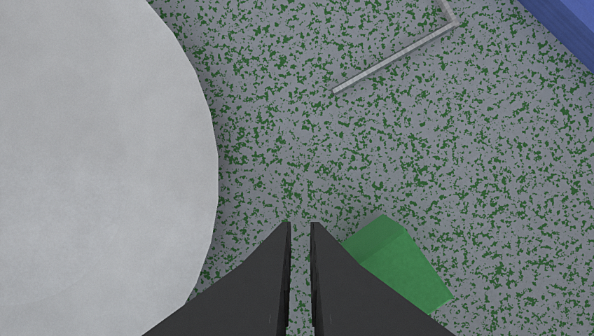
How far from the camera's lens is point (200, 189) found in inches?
5.35

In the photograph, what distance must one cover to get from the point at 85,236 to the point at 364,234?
0.14 m

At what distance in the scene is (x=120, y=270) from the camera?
14.4 centimetres

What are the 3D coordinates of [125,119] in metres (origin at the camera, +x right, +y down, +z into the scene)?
(-0.084, -0.024, 0.145)

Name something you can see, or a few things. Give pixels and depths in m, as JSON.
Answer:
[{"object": "hex key", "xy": [403, 51], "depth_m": 0.144}, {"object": "block", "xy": [398, 263], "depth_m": 0.115}]

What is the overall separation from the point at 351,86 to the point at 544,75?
0.10m

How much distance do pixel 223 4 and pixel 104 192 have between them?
110 mm

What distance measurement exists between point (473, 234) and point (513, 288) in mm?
33

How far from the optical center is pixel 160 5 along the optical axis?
5.91 inches

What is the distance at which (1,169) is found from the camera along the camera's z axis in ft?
0.49

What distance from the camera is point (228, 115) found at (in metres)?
0.15

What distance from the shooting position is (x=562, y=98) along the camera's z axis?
0.479 ft

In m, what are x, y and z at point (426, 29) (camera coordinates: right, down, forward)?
(0.064, -0.068, 0.147)

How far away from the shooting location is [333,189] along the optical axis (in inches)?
5.87

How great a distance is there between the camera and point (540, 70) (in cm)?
14.6
